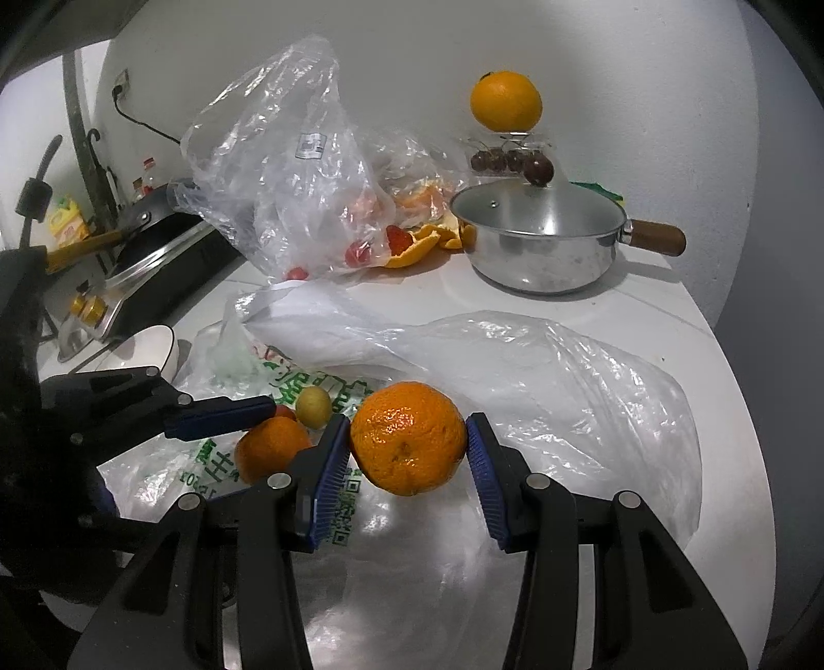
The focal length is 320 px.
Prompt: Toward the larger orange located at 407,429: does the saucepan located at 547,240 go closer to the camera or farther from the camera?
Response: closer

Prompt: hey, in this photo is the saucepan on the left or right side of the larger orange located at 407,429?
Response: right

Prompt: Which way in the image, up or down, should the robot move the saucepan to put it at the larger orange located at 407,429?
Response: down

Prompt: If the saucepan were slid to the small yellow fruit located at 313,405, which way would it move in the image, down or up?
Response: down

